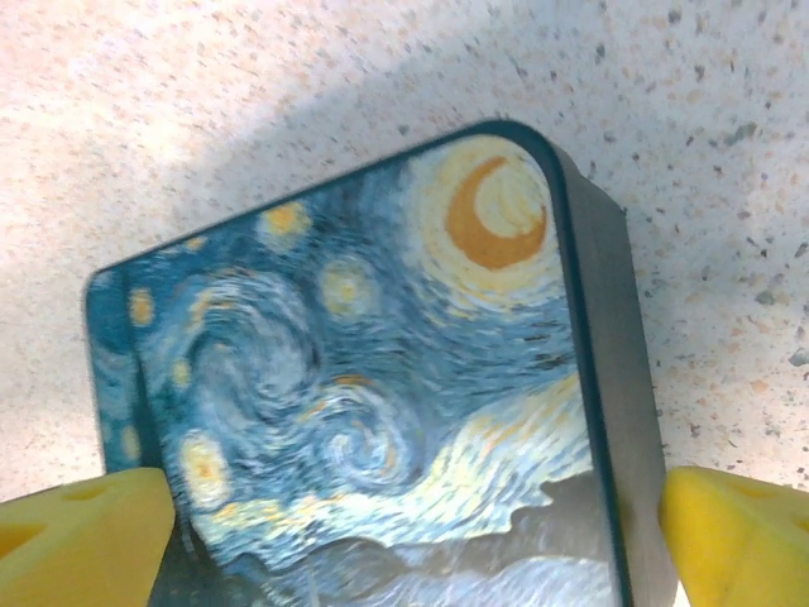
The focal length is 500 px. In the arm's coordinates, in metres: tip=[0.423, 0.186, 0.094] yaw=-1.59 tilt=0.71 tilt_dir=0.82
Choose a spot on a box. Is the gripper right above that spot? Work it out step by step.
Box: at (379, 380)
Where the gripper would land: (434, 479)
Gap right in the picture: about -0.013 m
Gap up in the picture: about 0.020 m
Picture right, in the arm's axes = (cos(yaw), sin(yaw)) = (cos(-1.59), sin(-1.59)) = (-0.019, -1.000)
Picture up, in the arm's axes = (-sin(yaw), cos(yaw)) = (1.000, -0.019)
Move = gap right * picture right + gap up * picture up = -0.013 * (-0.019, -1.000) + 0.020 * (1.000, -0.019) = (0.020, 0.013) m
Goal = tip + move = (0.423, 0.186) + (0.020, 0.013) = (0.443, 0.199) m
Distance to move = sqrt(0.020^2 + 0.013^2) = 0.024 m
Lined up (within 0.02 m)? 0.024 >= 0.02, so no
